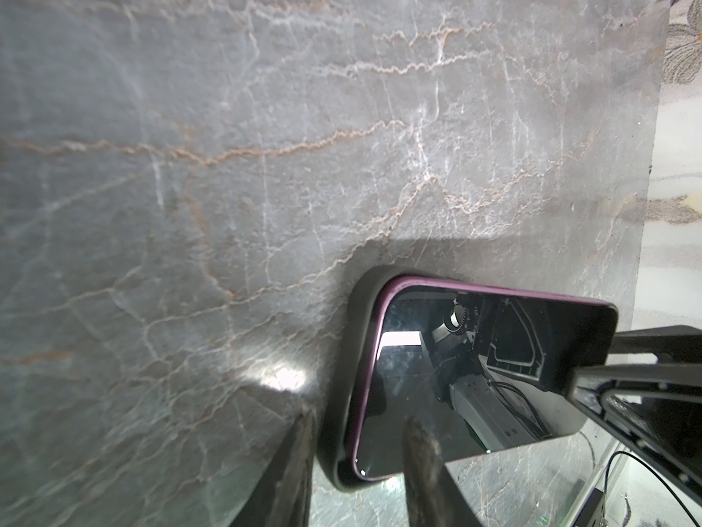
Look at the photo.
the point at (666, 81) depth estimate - 42.4cm
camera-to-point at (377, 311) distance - 9.7cm
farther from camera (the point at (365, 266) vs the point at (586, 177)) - The point at (586, 177)
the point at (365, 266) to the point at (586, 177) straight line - 23.6cm
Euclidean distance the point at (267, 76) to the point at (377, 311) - 7.1cm
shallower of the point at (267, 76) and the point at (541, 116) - The point at (267, 76)
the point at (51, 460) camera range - 6.2cm
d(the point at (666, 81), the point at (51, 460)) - 70.2cm
